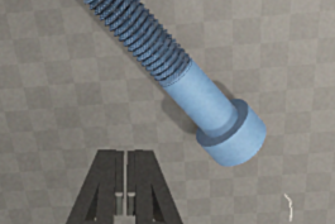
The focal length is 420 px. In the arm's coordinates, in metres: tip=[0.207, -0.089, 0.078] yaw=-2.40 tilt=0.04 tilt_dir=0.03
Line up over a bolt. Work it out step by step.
Bolt: at (178, 75)
Where the gripper would land: (132, 48)
Error right in the picture ≈ 0.018 m
Error up in the picture ≈ -0.001 m
Picture right, in the arm's axes = (cos(yaw), sin(yaw)) = (cos(-2.40), sin(-2.40)) = (-0.737, -0.675)
Picture up, in the arm's axes = (-sin(yaw), cos(yaw)) = (0.675, -0.737)
Move = error right * picture right + error up * picture up = 0.018 * (-0.737, -0.675) + (-0.001) * (0.675, -0.737) = (-0.014, -0.011) m
New position = tip + move = (0.207, -0.089) + (-0.014, -0.011) = (0.193, -0.100) m
Distance to move = sqrt((-0.014)^2 + (-0.011)^2) = 0.018 m
Lined up to begin with (within 0.02 m)? 0.018 < 0.02, so yes
